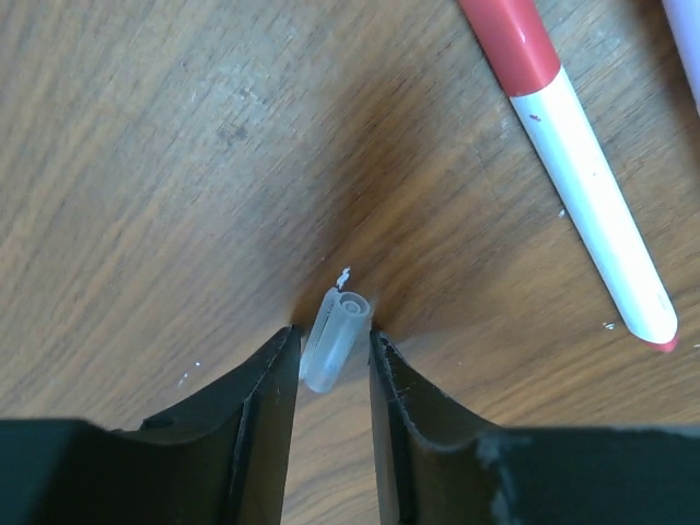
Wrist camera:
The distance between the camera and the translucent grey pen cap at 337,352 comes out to fifteen centimetres.
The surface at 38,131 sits twelve centimetres from the camera.
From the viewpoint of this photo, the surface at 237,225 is thirteen centimetres away.
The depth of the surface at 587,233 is eleven centimetres.
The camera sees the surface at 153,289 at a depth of fifteen centimetres.
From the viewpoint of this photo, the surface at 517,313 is fourteen centimetres away.
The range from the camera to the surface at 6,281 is fifteen centimetres.
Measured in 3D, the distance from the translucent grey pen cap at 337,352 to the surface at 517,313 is six centimetres.
